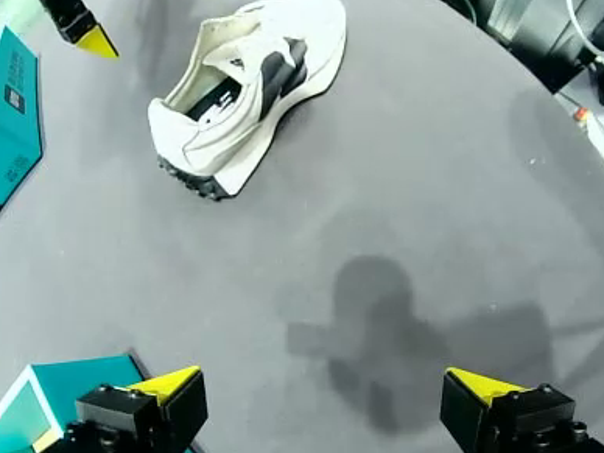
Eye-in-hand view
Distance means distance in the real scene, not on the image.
Straight-line distance, pixel (595, 201) to pixel (231, 252): 17 inches.
Along the camera's viewing axis, pixel (312, 50) is 12 inches out.
The z-distance from the camera to pixel (400, 156) is 13 inches.
Judging by eye, pixel (556, 134) is 12 inches from the camera.
In the depth comparison of pixel (156, 391) and pixel (231, 252), the closer one is pixel (156, 391).
As the crow flies, pixel (312, 50) to pixel (400, 156) is 6 inches.
Measured from the camera, pixel (595, 201) is 11 inches away.
